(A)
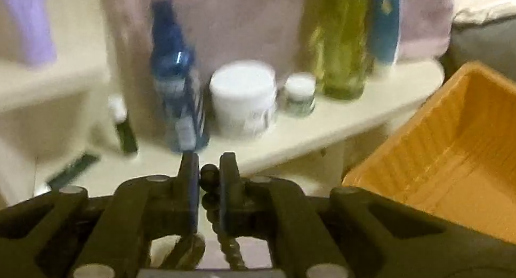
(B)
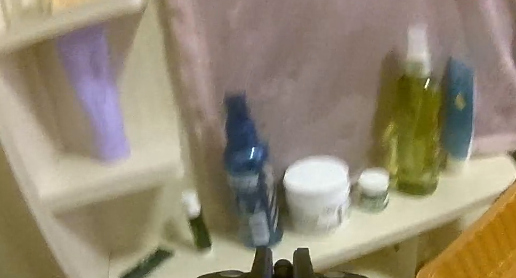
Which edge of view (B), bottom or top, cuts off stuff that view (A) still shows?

bottom

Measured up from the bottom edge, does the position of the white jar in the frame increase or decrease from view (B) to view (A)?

increase

